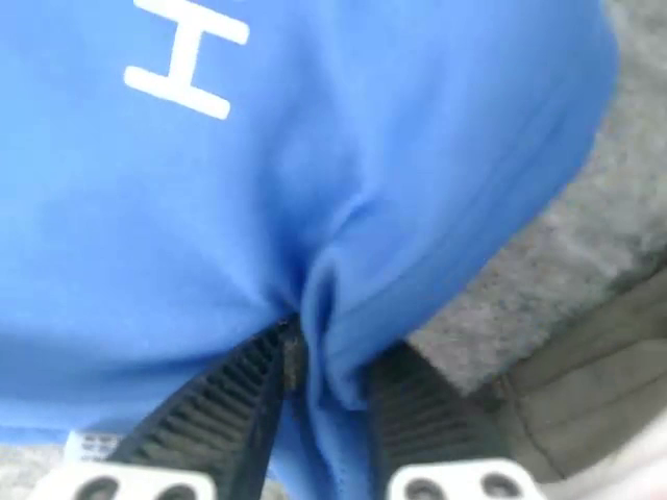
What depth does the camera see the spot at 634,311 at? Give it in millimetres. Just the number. 112
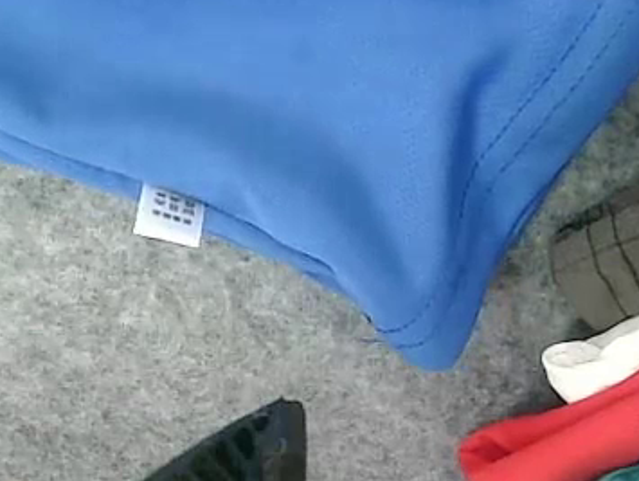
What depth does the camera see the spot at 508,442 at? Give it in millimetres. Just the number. 214
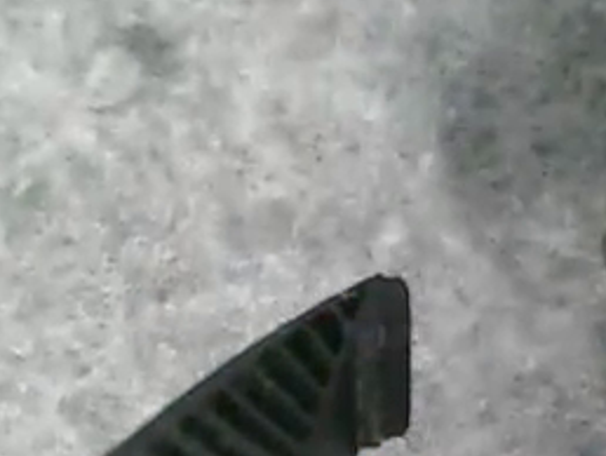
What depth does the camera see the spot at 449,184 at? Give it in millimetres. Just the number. 132
